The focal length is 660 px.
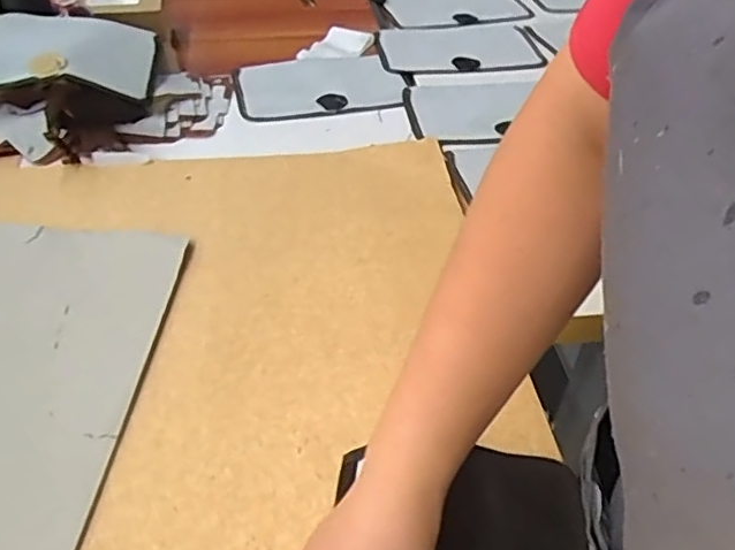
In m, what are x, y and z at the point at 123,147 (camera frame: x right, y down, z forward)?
(-0.259, -0.135, 0.690)

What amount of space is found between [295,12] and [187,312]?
623 mm

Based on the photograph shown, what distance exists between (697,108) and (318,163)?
1.778 feet

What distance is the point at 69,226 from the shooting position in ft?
2.01

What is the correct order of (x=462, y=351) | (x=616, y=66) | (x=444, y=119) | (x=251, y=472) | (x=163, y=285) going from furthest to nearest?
(x=444, y=119) > (x=163, y=285) > (x=251, y=472) > (x=462, y=351) > (x=616, y=66)

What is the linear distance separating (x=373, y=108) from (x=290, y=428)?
45.7cm

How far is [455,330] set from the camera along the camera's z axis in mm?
320

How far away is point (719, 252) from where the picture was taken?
0.563 feet

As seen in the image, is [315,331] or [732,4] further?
[315,331]

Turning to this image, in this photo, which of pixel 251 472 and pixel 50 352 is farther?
pixel 50 352

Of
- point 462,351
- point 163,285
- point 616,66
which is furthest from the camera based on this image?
point 163,285

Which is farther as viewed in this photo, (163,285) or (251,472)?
(163,285)

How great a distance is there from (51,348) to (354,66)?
534 millimetres

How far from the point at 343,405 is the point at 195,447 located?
108 mm

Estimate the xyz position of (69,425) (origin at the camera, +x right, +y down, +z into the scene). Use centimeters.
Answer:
(-21.1, 10.6, 45.8)

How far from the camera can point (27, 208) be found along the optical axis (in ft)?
2.04

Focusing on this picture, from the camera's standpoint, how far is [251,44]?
916mm

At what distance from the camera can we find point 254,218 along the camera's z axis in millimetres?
638

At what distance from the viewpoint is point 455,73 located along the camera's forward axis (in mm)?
857

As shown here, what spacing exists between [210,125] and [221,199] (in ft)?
0.44

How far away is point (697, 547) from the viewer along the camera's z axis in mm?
159

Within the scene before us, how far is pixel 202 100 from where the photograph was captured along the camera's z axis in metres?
0.77

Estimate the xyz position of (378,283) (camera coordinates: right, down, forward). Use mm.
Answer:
(9, 8, 575)
